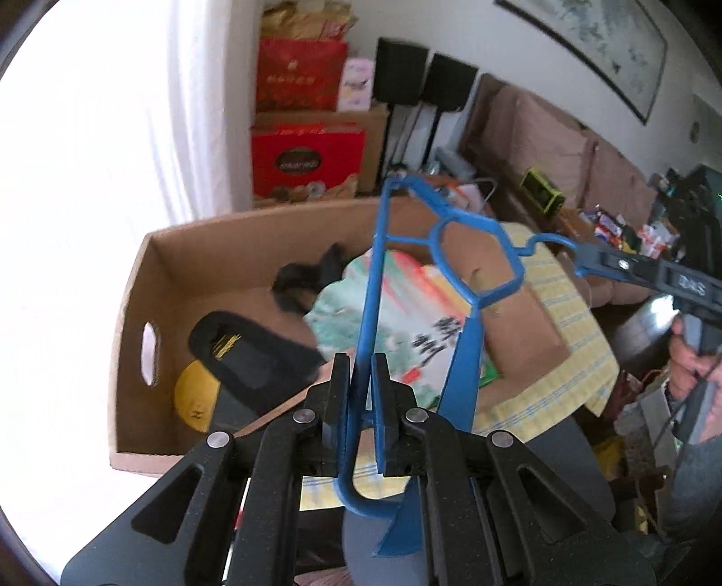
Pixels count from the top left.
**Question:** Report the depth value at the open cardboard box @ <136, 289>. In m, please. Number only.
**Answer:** 0.201

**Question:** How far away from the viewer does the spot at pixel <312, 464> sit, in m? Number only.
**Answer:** 0.063

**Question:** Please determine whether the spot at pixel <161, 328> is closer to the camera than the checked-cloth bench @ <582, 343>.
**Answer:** Yes

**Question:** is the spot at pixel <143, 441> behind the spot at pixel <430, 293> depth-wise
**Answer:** No

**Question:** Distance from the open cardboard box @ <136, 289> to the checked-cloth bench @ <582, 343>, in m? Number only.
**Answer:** 0.622

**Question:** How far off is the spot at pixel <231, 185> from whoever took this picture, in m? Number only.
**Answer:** 0.361

